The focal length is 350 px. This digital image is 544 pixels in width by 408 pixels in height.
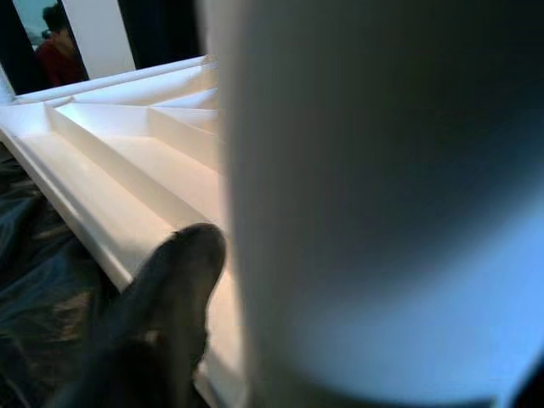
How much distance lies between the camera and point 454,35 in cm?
6.1

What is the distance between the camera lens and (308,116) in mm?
76

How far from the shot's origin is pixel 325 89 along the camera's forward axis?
2.89 inches

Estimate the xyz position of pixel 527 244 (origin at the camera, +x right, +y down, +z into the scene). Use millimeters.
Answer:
(50, 9, 67)

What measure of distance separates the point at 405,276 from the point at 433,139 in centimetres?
2.9

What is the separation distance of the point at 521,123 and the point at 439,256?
0.029 meters

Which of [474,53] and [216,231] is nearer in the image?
[474,53]

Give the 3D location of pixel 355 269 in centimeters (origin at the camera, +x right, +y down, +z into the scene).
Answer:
(1.9, 1.5, 7.7)

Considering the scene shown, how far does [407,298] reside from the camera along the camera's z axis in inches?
2.93

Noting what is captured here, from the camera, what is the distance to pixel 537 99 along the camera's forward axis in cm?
6.2

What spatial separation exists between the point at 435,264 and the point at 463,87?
0.036 metres

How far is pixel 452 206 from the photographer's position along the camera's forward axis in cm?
6.9

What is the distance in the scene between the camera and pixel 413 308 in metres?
0.074

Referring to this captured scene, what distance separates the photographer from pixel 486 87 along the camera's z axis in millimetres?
62

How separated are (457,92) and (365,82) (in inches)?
0.66

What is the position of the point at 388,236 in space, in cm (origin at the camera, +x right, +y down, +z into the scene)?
(2.5, 0.8, 7.3)

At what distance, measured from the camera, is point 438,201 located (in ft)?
0.227

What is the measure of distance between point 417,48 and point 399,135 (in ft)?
0.053

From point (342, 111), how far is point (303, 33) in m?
0.020
